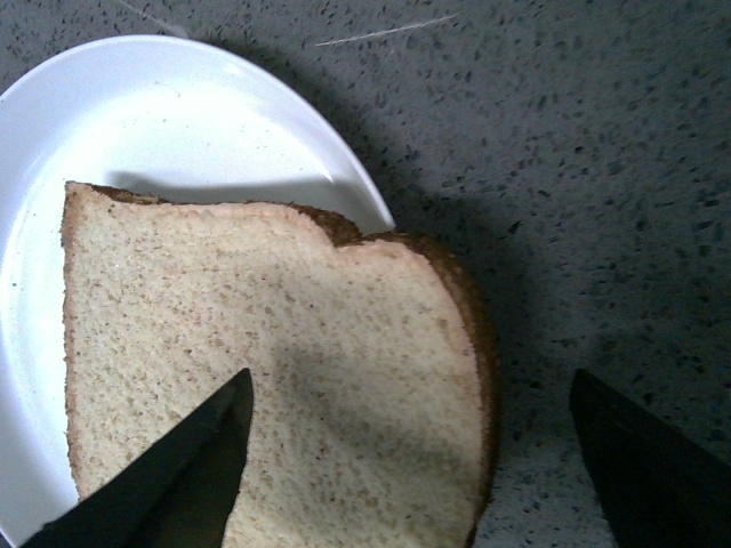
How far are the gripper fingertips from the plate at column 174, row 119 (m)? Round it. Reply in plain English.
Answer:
The plate is 0.11 m away.
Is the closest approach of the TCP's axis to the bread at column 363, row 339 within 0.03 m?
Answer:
yes
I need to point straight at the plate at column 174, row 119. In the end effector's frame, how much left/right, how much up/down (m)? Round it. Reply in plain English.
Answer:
It's 0.07 m to the left and 0.04 m up in the gripper's frame.
